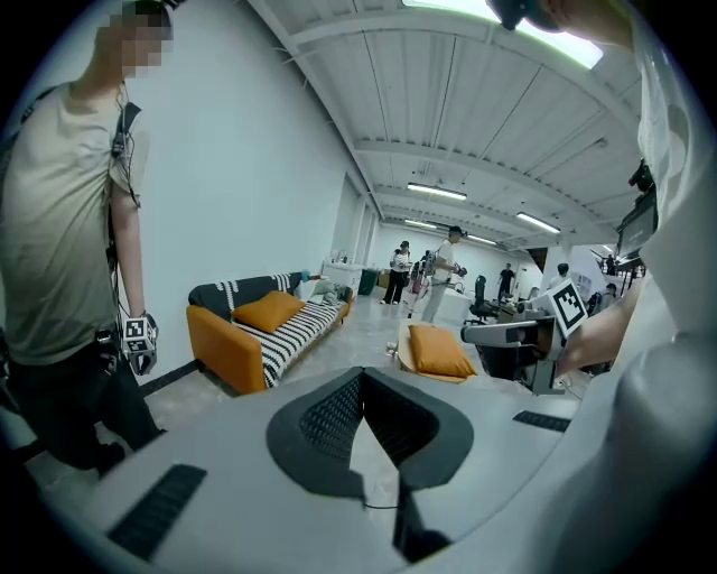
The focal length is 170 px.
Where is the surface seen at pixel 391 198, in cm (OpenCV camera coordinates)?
(84.9, -235.9, 424.9)

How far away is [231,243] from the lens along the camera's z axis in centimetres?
109.1

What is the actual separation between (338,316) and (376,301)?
202.1cm

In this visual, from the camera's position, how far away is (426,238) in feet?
14.488

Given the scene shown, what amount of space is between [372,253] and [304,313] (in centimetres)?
374.7

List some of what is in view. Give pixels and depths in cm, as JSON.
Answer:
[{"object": "sofa", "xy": [241, 342], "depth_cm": 71.7}]

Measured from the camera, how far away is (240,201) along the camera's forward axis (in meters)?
1.061

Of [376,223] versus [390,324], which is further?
[376,223]

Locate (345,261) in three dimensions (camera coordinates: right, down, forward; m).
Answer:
(-0.293, -0.481, 3.342)

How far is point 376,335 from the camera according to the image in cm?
218.7

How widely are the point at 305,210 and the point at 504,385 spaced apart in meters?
3.106

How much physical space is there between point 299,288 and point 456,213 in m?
4.451

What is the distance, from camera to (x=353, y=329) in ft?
7.352

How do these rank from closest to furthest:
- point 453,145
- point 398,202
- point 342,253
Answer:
point 453,145
point 342,253
point 398,202

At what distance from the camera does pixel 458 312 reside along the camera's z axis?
3.285 m

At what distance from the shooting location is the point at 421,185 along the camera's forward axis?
278.5 centimetres

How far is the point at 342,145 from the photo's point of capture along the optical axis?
7.372 ft

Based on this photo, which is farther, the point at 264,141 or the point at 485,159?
the point at 485,159
